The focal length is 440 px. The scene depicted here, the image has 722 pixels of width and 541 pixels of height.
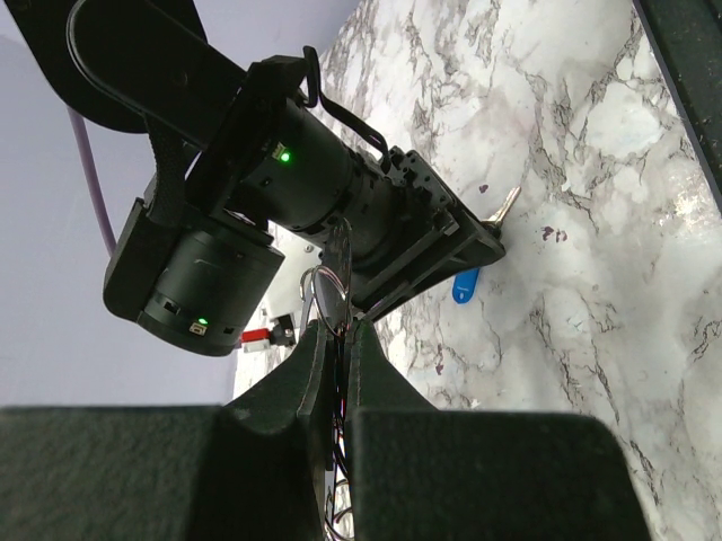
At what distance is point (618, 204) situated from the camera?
266 mm

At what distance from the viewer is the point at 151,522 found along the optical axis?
29 mm

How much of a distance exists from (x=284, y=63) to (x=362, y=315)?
6.04 inches

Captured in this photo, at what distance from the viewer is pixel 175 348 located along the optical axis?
28.99 inches

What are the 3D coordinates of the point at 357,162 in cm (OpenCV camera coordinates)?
(-0.4, -6.0, 23.4)

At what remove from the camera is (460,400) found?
0.334 m

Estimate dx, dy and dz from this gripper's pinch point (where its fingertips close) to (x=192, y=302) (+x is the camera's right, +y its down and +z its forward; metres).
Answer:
(-0.071, -0.007, 0.050)

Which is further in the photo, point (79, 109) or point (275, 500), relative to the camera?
point (79, 109)

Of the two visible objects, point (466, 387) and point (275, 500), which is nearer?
point (275, 500)

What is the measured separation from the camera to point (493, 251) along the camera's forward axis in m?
0.316

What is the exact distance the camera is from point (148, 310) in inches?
7.87

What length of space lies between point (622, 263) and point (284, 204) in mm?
196

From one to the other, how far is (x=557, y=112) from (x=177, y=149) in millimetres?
268

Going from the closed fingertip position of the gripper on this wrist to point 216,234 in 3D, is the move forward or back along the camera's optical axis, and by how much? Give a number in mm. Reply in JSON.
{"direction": "forward", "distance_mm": 47}

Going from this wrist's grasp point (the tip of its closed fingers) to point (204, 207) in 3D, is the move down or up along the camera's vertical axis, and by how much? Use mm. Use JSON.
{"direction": "up", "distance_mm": 49}

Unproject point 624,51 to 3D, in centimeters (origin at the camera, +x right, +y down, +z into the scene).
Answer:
(17.0, -14.7, 28.6)

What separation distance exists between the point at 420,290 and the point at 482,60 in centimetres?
24.2

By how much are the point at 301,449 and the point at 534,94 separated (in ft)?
1.166

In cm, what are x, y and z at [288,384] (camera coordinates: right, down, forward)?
(-1.6, 2.2, 9.0)

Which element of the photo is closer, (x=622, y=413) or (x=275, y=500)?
(x=275, y=500)

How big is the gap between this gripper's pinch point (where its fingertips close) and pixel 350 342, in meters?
0.019

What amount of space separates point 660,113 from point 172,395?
721 mm

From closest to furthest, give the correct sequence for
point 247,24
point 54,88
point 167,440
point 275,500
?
point 167,440 < point 275,500 < point 54,88 < point 247,24

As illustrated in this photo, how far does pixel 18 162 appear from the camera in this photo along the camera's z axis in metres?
0.690

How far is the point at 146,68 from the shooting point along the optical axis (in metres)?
0.153

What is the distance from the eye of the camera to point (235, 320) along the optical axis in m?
0.213

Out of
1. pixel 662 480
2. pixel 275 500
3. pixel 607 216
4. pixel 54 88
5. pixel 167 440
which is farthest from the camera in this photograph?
pixel 607 216
